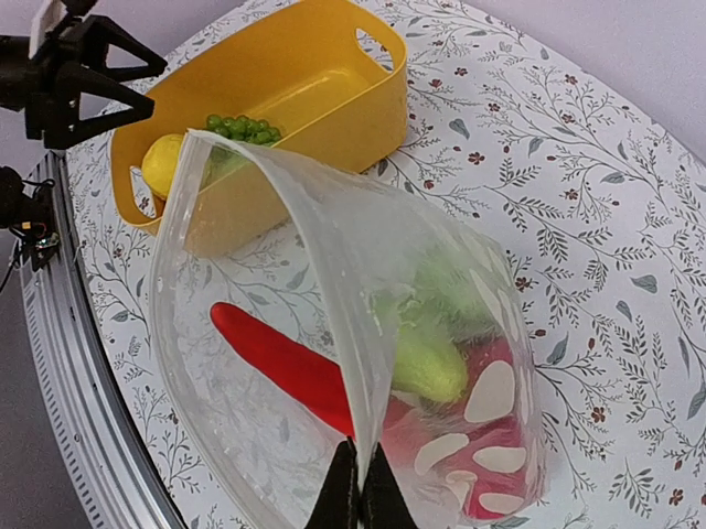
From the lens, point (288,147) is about 11.3 inches away.
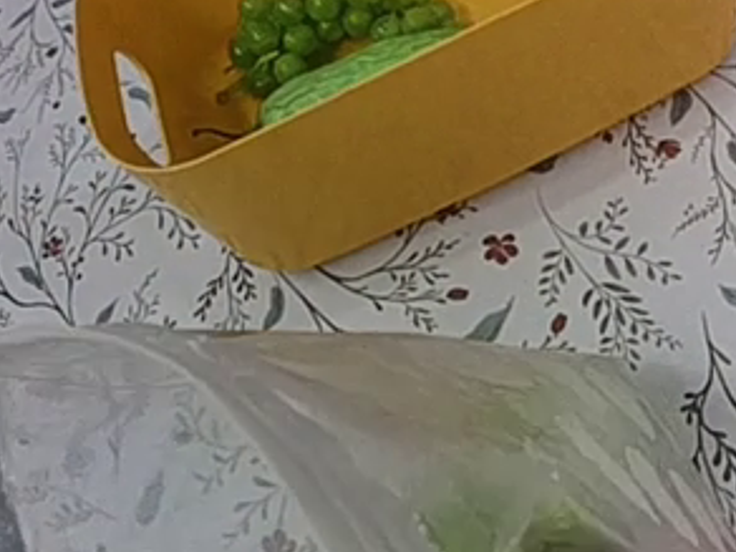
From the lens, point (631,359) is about 13.5 inches away.
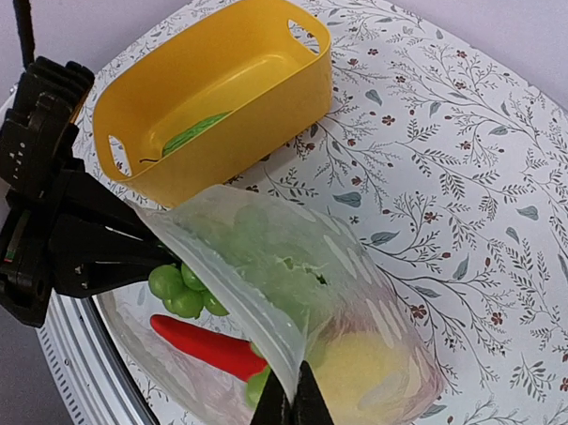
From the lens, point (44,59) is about 3.1 inches away.
